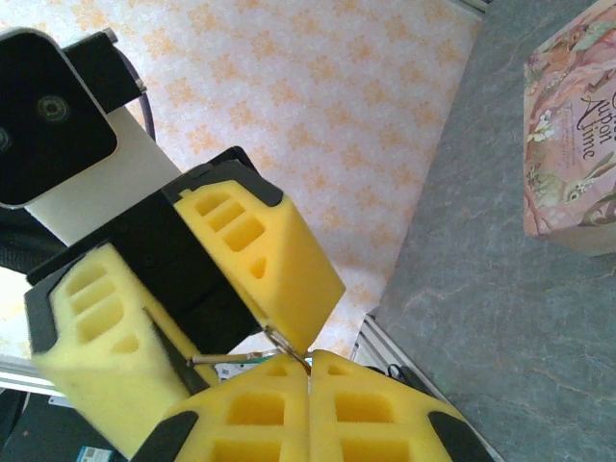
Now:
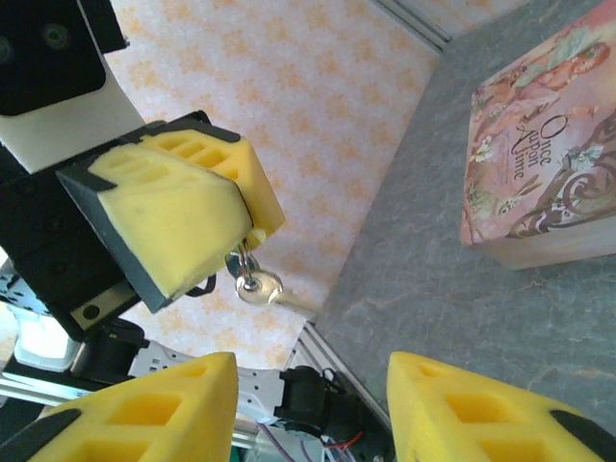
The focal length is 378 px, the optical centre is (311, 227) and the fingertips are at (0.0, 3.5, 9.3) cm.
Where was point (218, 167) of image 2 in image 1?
[248, 251]
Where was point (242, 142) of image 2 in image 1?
[281, 206]
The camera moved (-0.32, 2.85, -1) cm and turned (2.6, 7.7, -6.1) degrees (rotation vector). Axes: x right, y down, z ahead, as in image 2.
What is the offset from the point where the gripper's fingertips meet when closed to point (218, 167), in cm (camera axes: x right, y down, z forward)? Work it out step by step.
Same point in image 1: (248, 251)
Lens distortion: small
Corrected for the turn = (248, 251) rotated by (-2.6, -7.7, 6.1) degrees = (191, 259)
Parallax in y = 259 - 167 = 92 px
Pixels from centre = 259 - 227 = 32 px
Depth = (focal length · move down - pixels from centre · move ahead) / parallax = (378 · 2.85 - 32 · (-1)) / 92 = (1077.3 - (-32)) / 92 = 1109.3 / 92 = 12.1 cm
Right of the camera = (x - centre x) · depth / focal length = (218 - 311) · 12.1 / 378 = -3.0 cm
Down from the camera = (y - centre y) · depth / focal length = (167 - 227) · 12.1 / 378 = -1.9 cm
From the fingertips = (right, down, depth) - fingertips = (-3.0, -1.9, 12.1) - (0.0, 3.5, 9.3) = (-3.0, -5.4, 2.8) cm
Between the fingers? no
